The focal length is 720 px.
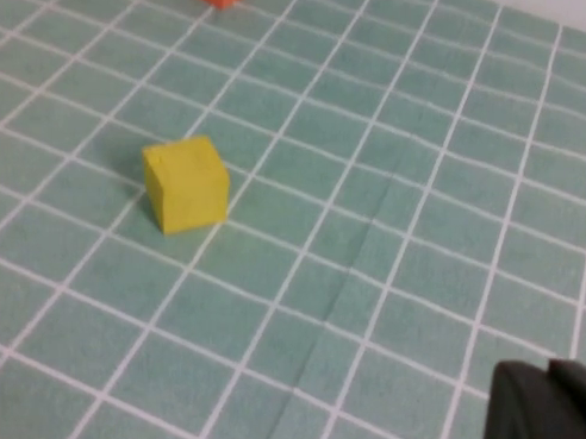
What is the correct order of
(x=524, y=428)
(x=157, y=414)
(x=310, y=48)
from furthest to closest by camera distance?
(x=310, y=48), (x=157, y=414), (x=524, y=428)

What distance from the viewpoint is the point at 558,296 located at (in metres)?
0.412

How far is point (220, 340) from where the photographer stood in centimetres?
35.2

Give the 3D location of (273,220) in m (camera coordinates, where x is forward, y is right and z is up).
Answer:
(0.412, -0.011, -0.001)

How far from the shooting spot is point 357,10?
1.880ft

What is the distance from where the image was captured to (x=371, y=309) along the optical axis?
1.249 feet

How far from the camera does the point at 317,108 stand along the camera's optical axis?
48.6cm

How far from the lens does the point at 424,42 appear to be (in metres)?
0.559

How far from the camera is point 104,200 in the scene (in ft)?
1.320

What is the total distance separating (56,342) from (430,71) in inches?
13.18

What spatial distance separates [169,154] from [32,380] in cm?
13.4

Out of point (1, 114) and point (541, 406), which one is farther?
point (1, 114)

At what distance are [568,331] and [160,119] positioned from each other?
0.269 meters

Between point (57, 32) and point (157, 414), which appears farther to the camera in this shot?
point (57, 32)

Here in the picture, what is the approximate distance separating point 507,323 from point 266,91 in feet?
0.715

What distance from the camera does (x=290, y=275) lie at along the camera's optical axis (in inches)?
15.21

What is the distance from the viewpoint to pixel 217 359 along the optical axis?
345 millimetres

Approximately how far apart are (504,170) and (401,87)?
0.096 meters

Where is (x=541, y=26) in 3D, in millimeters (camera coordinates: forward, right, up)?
(599, 200, 156)

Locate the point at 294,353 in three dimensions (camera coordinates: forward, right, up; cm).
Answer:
(35.4, 0.1, -6.6)

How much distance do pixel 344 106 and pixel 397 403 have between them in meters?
0.221

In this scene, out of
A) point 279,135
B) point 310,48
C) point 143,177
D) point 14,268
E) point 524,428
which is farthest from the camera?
point 310,48

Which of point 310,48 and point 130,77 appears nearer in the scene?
point 130,77
